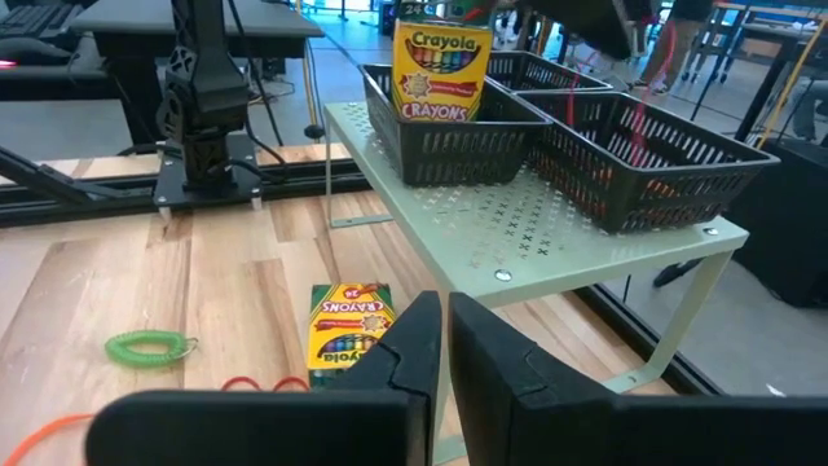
### Is the gap between the fingertips and the green coil smaller than 7 in? Return a boolean.
false

### Q: in the tool frame, how should the end effector translate to align with the crayon box at <352, 312>? A rough figure will do.
left by 2 in, down by 5 in

### What's the along-axis gap between the gripper tips and the crayon box at <352, 312>? A rough figure will do.
9 in

